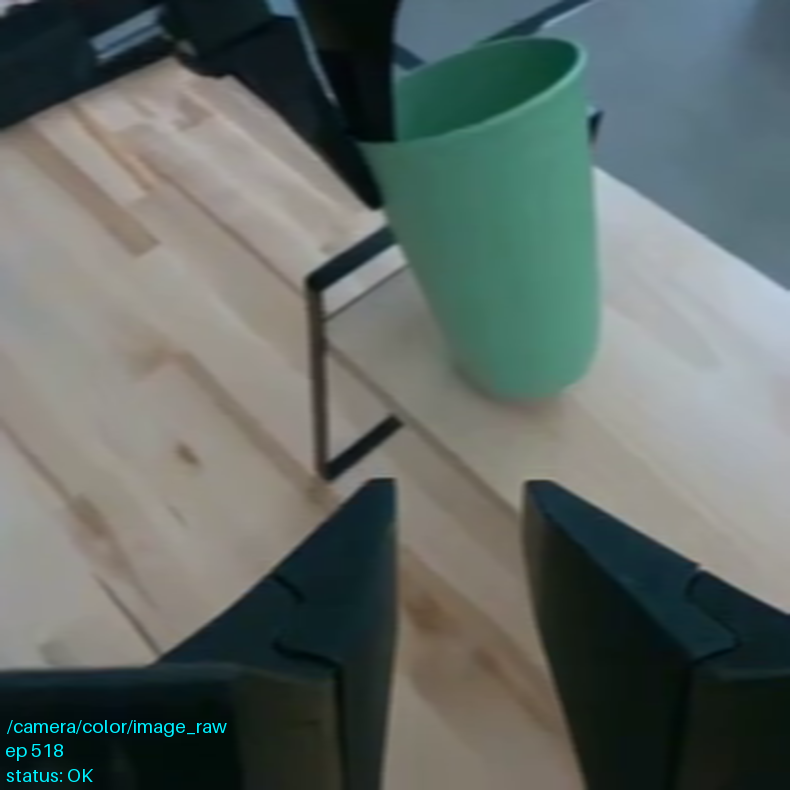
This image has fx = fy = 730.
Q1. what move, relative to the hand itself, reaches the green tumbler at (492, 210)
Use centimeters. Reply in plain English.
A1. About 1.6 cm right, 2.6 cm up and 15.0 cm forward.

